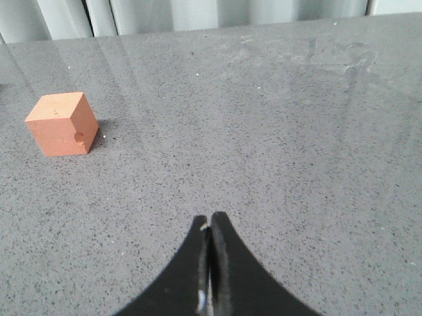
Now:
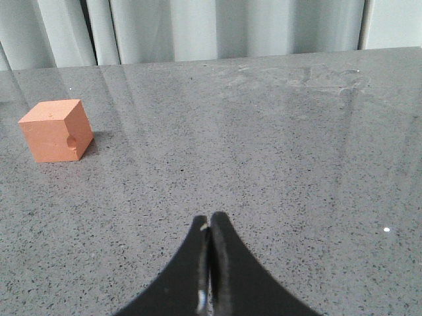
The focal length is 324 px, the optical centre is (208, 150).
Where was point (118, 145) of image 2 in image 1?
[124, 136]
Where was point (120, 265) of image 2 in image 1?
[137, 266]
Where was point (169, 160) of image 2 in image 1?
[176, 153]
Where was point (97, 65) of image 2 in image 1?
[94, 36]
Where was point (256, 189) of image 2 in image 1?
[260, 185]
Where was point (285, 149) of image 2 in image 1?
[288, 140]
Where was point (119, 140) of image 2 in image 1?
[124, 130]
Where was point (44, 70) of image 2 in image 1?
[39, 44]
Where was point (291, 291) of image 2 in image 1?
[292, 291]
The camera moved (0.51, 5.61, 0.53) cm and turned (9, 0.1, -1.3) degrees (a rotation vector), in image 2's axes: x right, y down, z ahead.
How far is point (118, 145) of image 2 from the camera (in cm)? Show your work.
Match in image 1: (124, 136)
Lens distortion: small
With the camera's turn undone = (124, 136) rotated by (-9, -0.1, 1.3) degrees = (123, 185)
Parallax in y = 185 - 145 = 40 px
Pixels from centre = 185 - 150 = 35 px
Depth = (focal length × move down - pixels from centre × move ahead) / parallax = (324 × 5.61 - 35 × 0.53) / 40 = (1817.64 - 18.55) / 40 = 1799.09 / 40 = 45.0 cm
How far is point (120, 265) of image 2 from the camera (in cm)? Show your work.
Match in image 1: (137, 266)
Lens distortion: small
With the camera's turn undone = (137, 266) rotated by (-9, -0.1, 1.3) degrees = (128, 326)
Parallax in y = 326 - 265 = 61 px
Pixels from centre = 326 - 150 = 176 px
Depth = (focal length × move down - pixels from centre × move ahead) / parallax = (324 × 5.61 - 176 × 0.53) / 61 = (1817.64 - 93.28) / 61 = 1724.36 / 61 = 28.3 cm
